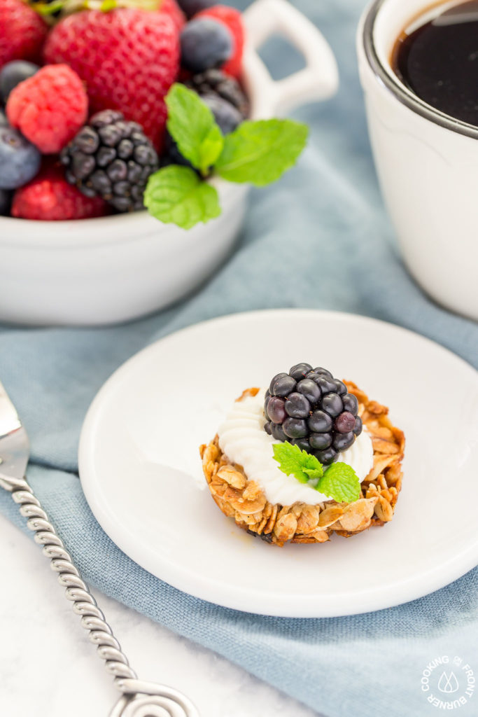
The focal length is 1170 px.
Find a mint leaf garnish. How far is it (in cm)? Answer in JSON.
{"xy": [261, 150], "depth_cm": 37.8}
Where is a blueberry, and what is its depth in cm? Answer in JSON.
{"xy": [205, 45], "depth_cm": 39.0}
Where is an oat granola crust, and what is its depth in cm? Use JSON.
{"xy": [321, 514], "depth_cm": 31.3}
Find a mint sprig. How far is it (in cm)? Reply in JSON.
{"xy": [216, 157], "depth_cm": 37.4}
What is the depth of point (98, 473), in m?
0.326
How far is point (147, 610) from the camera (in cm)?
31.0
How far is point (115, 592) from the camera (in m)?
0.313
